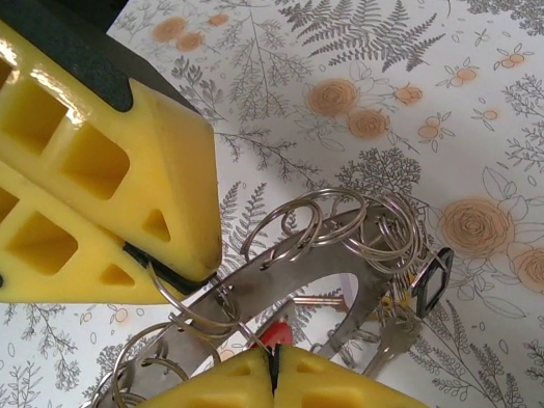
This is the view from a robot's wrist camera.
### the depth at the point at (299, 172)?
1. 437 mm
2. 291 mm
2

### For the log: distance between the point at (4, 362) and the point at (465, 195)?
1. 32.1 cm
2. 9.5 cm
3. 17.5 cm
1

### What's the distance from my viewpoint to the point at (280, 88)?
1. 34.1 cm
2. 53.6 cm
1

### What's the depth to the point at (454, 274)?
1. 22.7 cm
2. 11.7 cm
1

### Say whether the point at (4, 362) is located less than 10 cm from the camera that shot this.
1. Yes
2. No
2

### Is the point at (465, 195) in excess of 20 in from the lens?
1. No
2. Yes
1

